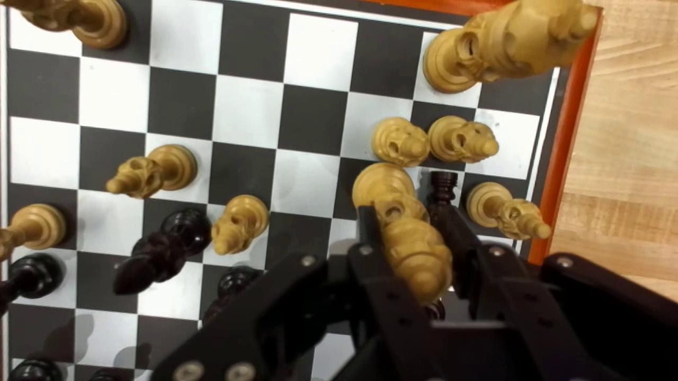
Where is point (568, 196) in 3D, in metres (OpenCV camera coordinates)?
(0.157, 0.004, 0.267)

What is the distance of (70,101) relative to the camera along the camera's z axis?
22.9cm

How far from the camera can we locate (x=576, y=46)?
0.405 ft

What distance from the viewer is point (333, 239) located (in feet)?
0.815

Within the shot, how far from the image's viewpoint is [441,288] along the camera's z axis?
134 mm

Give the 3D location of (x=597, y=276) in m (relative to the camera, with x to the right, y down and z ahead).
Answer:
(0.074, 0.025, 0.112)

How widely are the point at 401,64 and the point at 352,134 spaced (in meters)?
0.050

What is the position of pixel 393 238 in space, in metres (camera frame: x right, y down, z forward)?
(0.020, 0.018, 0.144)

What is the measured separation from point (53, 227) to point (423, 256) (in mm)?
222

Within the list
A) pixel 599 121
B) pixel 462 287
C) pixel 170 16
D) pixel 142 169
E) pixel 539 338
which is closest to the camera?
pixel 539 338

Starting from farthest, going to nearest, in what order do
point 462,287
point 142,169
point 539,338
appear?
point 142,169, point 462,287, point 539,338

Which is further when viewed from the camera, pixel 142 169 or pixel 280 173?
pixel 280 173

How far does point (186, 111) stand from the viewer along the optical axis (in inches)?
9.13

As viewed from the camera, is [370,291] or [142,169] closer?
[370,291]

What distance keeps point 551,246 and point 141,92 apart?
0.286 meters

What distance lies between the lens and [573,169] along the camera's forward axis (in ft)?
0.865

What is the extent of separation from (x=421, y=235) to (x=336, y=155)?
10.9 centimetres

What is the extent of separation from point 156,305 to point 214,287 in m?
0.040

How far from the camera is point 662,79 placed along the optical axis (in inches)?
10.06

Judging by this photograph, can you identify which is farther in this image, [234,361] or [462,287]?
[462,287]

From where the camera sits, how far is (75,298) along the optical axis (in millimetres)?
250

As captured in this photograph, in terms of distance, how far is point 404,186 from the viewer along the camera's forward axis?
0.701 feet

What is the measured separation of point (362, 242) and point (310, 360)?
0.544 feet
